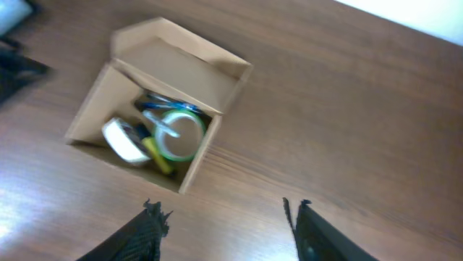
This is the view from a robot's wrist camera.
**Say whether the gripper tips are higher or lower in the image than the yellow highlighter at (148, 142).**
The gripper tips are lower in the image.

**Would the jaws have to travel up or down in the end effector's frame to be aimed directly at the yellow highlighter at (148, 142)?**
Move the gripper down.

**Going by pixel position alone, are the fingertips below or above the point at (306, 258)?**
In the picture, the fingertips are above the point at (306, 258).

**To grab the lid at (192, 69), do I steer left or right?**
Hmm, left.

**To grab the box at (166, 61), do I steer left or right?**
Hmm, left.

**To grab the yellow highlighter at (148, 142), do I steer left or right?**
Hmm, left.

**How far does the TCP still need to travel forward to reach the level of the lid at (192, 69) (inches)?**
Roughly 14.4 in.

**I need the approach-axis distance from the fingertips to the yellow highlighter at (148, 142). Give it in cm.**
Approx. 31.1 cm.

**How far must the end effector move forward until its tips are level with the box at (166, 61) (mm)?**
I'd say 357 mm.

